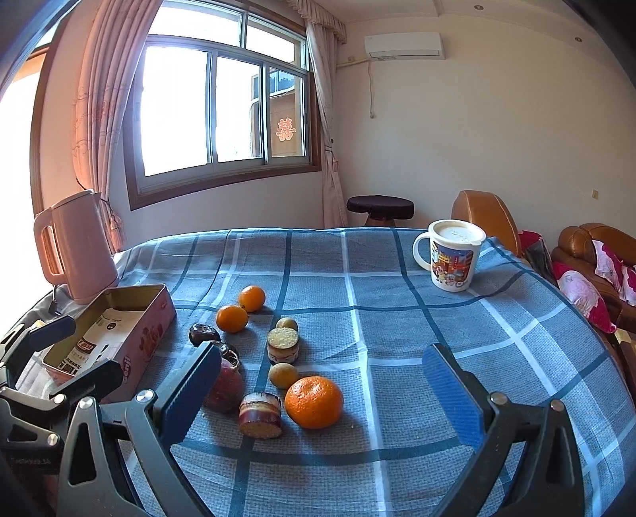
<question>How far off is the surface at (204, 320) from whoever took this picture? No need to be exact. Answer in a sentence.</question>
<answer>The camera sees the surface at (204, 320) at a depth of 31 centimeters.</answer>
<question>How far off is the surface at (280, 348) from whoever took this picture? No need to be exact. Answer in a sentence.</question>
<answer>The camera sees the surface at (280, 348) at a depth of 23 centimeters.</answer>
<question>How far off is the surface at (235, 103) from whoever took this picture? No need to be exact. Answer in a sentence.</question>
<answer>The camera sees the surface at (235, 103) at a depth of 139 centimeters.</answer>
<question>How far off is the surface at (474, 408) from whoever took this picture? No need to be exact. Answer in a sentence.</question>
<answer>The camera sees the surface at (474, 408) at a depth of 6 centimeters.</answer>
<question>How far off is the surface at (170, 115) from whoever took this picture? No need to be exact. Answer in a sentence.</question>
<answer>The camera sees the surface at (170, 115) at a depth of 102 centimeters.</answer>
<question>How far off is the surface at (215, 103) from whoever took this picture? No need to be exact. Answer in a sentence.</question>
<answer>The camera sees the surface at (215, 103) at a depth of 122 centimeters.</answer>
